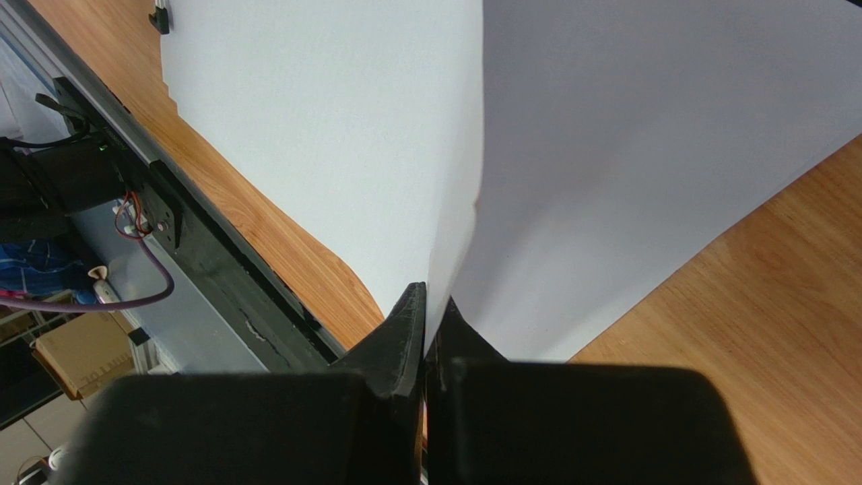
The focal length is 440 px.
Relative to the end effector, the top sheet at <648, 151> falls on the right.
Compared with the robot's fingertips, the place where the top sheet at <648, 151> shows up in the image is higher.
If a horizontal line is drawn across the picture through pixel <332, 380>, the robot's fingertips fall above it.
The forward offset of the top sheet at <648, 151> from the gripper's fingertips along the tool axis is 2.9 centimeters.
